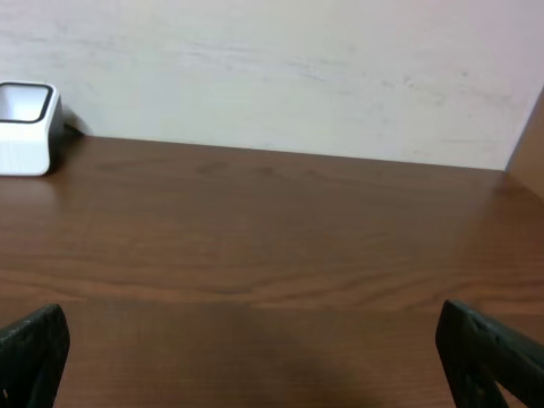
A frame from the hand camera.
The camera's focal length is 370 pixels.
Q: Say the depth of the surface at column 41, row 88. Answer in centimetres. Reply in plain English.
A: Looking through the camera, the surface at column 41, row 88 is about 45.5 cm away.
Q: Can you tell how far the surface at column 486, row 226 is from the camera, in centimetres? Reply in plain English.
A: Measured from the camera, the surface at column 486, row 226 is 47.8 cm away.
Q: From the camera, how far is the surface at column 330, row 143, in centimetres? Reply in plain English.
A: From the viewpoint of this photo, the surface at column 330, row 143 is 59.7 cm away.
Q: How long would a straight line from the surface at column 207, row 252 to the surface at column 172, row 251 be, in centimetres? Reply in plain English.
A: The distance of the surface at column 207, row 252 from the surface at column 172, row 251 is about 3.4 cm.
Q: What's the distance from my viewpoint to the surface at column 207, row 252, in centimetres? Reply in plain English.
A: The distance from the camera to the surface at column 207, row 252 is 35.7 cm.
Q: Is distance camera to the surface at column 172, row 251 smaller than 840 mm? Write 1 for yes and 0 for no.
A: 1
